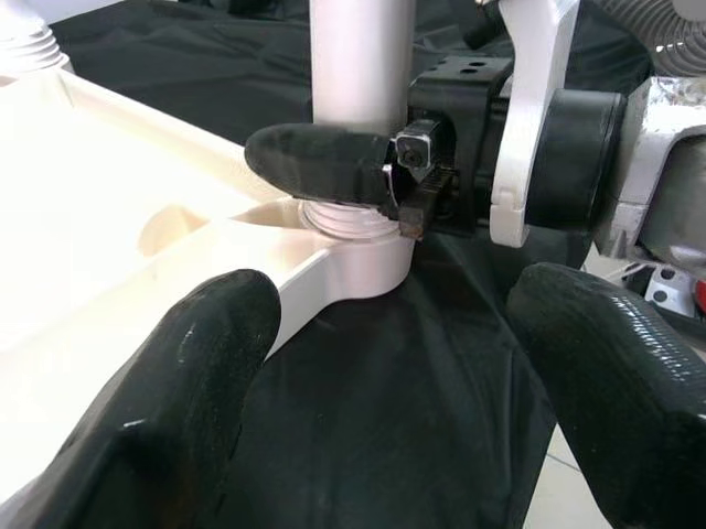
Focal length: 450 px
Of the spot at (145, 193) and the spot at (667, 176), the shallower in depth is the spot at (667, 176).
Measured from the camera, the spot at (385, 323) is 20.0 cm away.
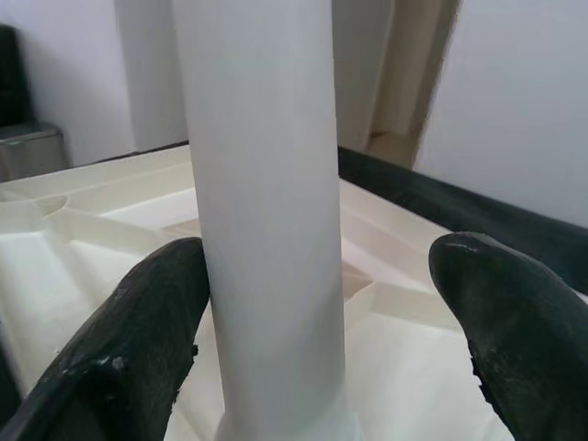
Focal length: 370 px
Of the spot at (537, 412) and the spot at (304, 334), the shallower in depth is the spot at (537, 412).
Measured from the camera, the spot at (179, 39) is 7.5 cm away.
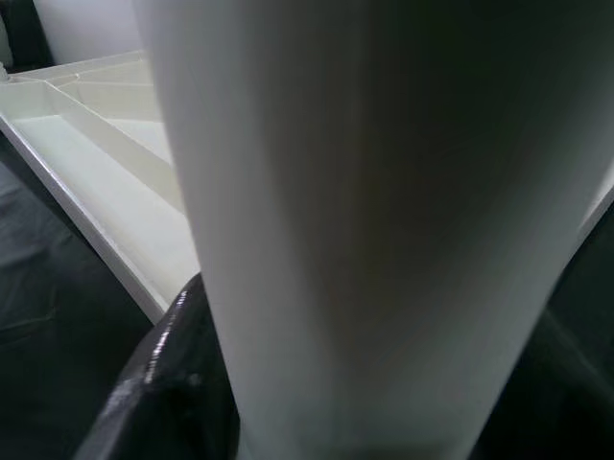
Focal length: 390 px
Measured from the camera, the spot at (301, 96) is 4.6 cm away.
